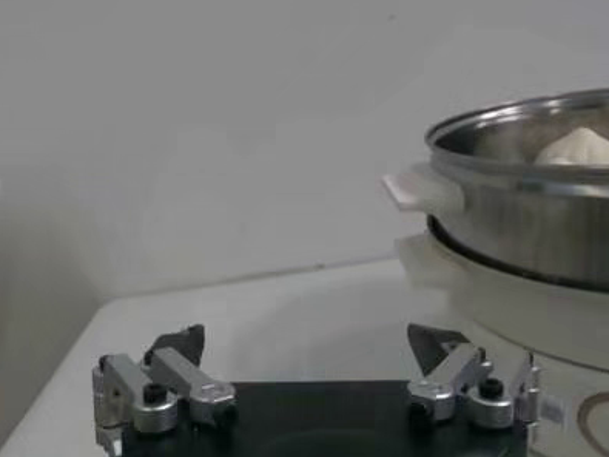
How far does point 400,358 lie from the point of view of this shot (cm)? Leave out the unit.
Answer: 50.6
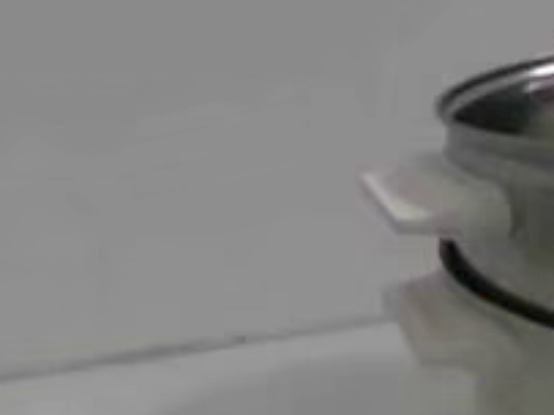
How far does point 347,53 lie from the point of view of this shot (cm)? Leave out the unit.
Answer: 69.0
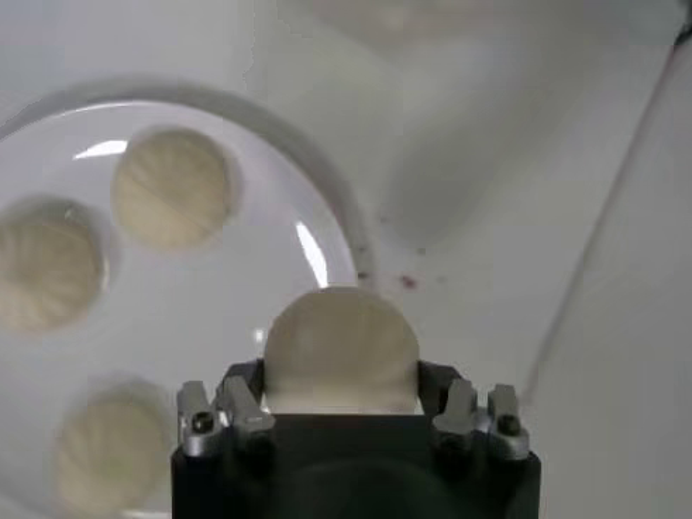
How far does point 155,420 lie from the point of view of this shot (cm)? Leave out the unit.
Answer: 38.1
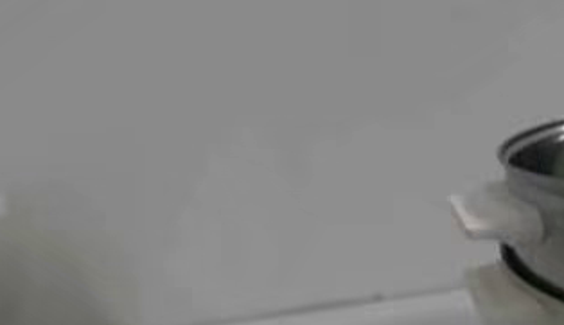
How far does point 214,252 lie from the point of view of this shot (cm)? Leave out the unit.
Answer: 70.9
